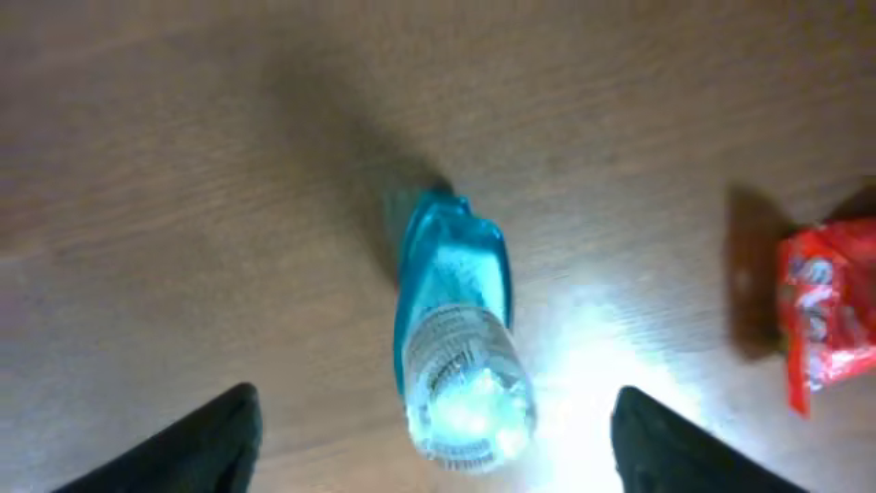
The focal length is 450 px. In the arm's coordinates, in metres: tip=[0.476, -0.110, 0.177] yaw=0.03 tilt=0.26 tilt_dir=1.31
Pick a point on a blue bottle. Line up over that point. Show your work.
Blue bottle: at (460, 377)
Spot straight below the gripper: (430, 386)
Gap right in the picture ≈ 0.006 m
Gap up in the picture ≈ 0.004 m
Picture right, in the arm's axes = (cos(yaw), sin(yaw)) = (cos(0.03), sin(0.03)) = (1.000, 0.030)
Picture up, in the arm's axes = (-sin(yaw), cos(yaw)) = (-0.030, 1.000)
Move = gap right × picture right + gap up × picture up = 0.006 × (1.000, 0.030) + 0.004 × (-0.030, 1.000) = (0.006, 0.004) m
Target = tip + move = (0.476, -0.110) + (0.006, 0.004) = (0.482, -0.106) m
Distance to move = √(0.006² + 0.004²) = 0.007 m
Lined up before moving (within 0.02 m)? 0.007 < 0.02, so yes
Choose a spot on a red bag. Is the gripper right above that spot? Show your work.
Red bag: at (828, 254)
Spot straight below the gripper: (430, 386)
Gap right in the picture ≈ 0.250 m
Gap up in the picture ≈ 0.000 m
Picture right, in the arm's axes = (cos(yaw), sin(yaw)) = (cos(0.03), sin(0.03)) = (1.000, 0.030)
Picture up, in the arm's axes = (-sin(yaw), cos(yaw)) = (-0.030, 1.000)
Move = gap right × picture right + gap up × picture up = 0.250 × (1.000, 0.030) + 0.000 × (-0.030, 1.000) = (0.250, 0.007) m
Target = tip + move = (0.476, -0.110) + (0.250, 0.007) = (0.726, -0.103) m
Distance to move = √(0.250² + 0.007²) = 0.250 m
Lined up (within 0.02 m)? 0.250 ≥ 0.02, so no
